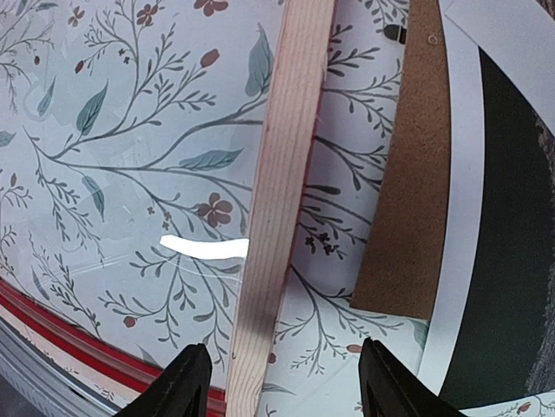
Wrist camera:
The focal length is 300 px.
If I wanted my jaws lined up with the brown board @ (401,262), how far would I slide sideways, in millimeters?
Best guess: 49 mm to the right.
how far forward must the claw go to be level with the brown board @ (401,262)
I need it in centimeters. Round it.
It's 3 cm.
